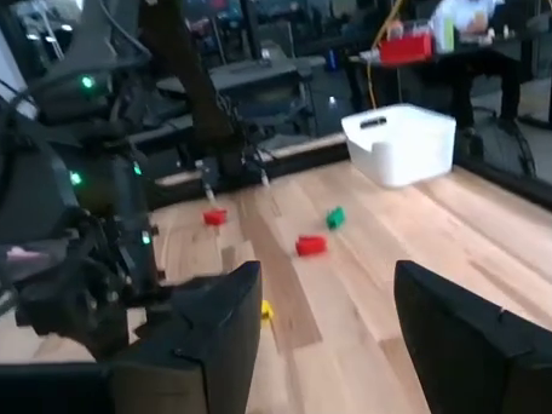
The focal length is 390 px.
Operator: From the camera's viewpoint, is pixel (190, 62) closer in than pixel (212, 114)? Answer in JSON.
Robot: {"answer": true}
Operator: Based on this photo, what's the distance between pixel (190, 62) and pixel (522, 249)? Report lengths in centimetres. Answer in JSON.
Robot: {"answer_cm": 50}
Operator: Let me know the depth of pixel (522, 249). Report lengths in centimetres. Answer in JSON.
Robot: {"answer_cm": 41}
